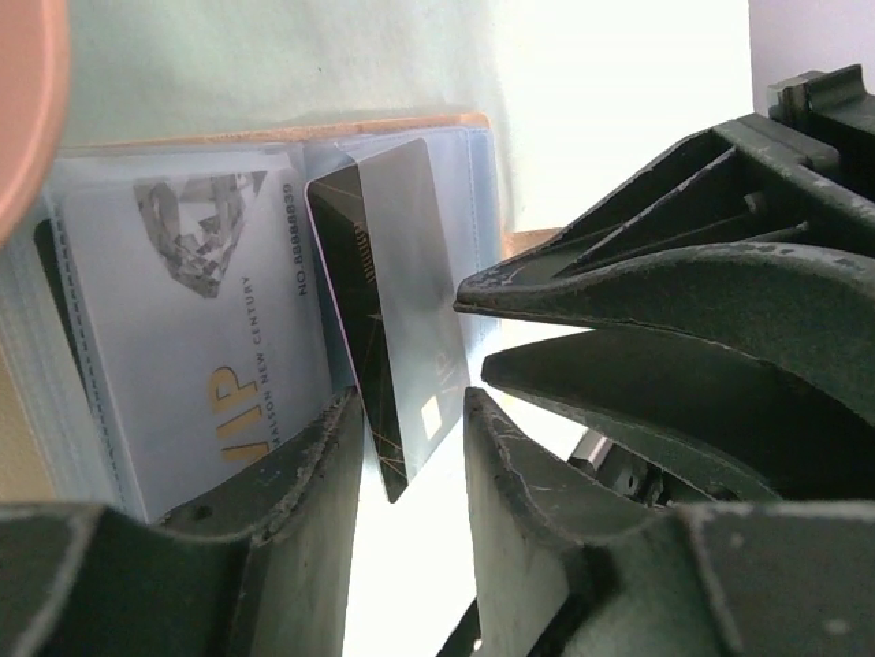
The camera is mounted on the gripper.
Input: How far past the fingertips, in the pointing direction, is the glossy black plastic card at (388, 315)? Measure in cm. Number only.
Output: 2.0
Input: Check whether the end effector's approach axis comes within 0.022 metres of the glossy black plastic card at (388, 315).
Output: Yep
